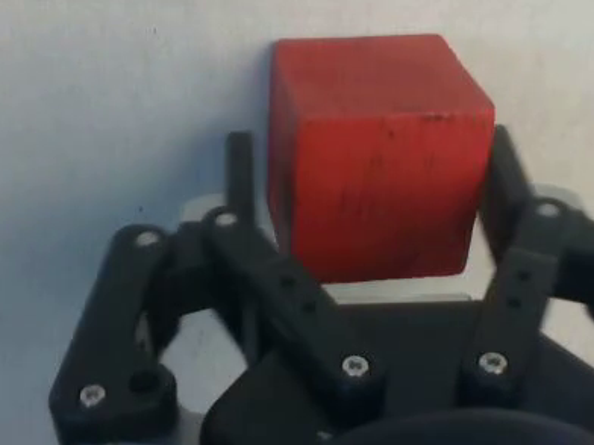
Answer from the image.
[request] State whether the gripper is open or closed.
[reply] The gripper is open, with its fingers spread to either side of the block.
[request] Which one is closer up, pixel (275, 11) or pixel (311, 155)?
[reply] Pixel (311, 155)
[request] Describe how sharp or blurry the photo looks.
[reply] The photo is somewhat soft and blurry overall, with little fine detail.
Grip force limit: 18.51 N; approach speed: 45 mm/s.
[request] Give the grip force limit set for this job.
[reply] 18.51 N
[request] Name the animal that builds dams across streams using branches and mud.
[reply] The beaver builds dams from branches and mud.
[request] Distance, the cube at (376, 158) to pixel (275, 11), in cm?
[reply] Approximately 6.2 centimetres
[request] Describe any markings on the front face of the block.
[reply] It has dark smudges and scuffs, mostly near its upper edge.
